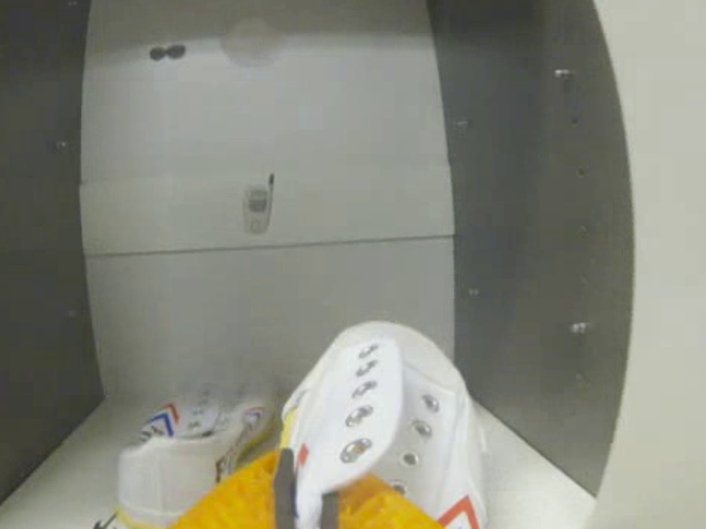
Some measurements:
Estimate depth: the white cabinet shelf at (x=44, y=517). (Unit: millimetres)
198mm
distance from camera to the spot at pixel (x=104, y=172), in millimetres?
394mm
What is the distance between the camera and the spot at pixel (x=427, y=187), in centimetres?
44.2cm
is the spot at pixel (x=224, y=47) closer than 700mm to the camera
Yes
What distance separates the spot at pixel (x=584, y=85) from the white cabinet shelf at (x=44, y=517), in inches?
15.7in
